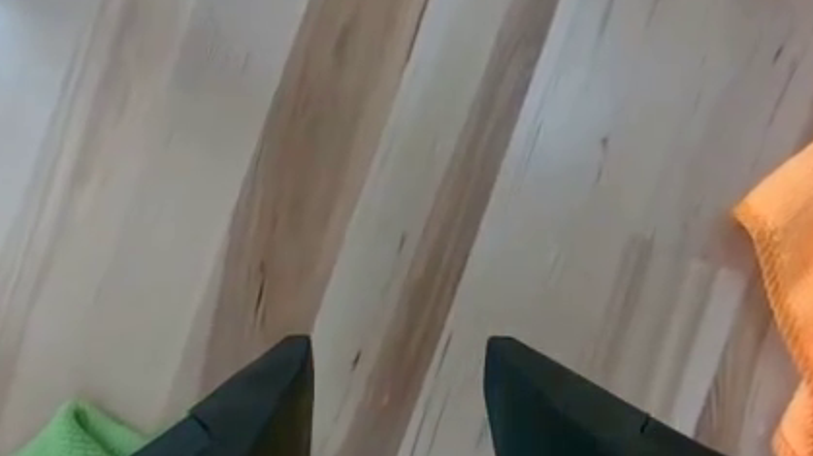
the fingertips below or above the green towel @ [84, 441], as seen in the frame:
Above
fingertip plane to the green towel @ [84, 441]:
3.7 inches
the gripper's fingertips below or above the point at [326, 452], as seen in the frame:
Above
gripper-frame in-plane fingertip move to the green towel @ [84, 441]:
Left 4.2 inches; down 3.3 inches
